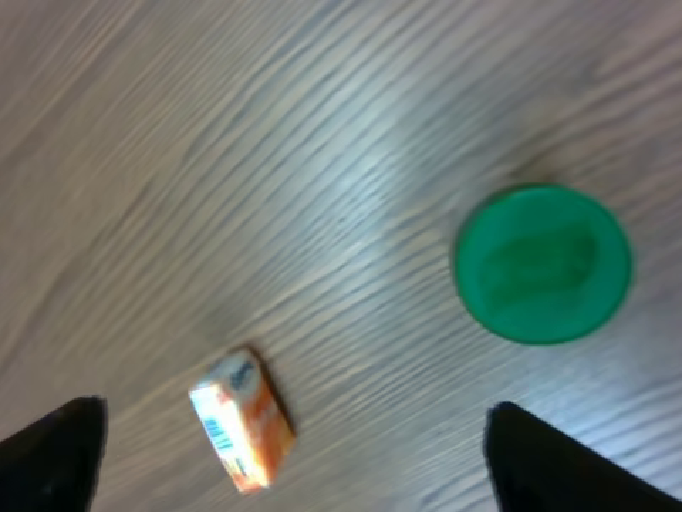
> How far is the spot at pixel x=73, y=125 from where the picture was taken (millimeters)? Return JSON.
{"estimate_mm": 314}
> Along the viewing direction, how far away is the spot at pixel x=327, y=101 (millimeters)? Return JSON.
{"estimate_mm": 275}
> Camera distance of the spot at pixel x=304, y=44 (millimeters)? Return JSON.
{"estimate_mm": 271}
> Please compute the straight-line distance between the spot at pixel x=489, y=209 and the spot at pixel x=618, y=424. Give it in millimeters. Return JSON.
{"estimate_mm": 173}
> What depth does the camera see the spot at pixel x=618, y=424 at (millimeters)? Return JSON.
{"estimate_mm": 277}
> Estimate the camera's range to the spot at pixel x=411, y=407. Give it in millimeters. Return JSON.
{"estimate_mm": 302}
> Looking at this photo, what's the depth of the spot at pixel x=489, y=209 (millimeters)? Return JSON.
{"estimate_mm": 193}
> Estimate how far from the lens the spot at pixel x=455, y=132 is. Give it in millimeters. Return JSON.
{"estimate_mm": 264}
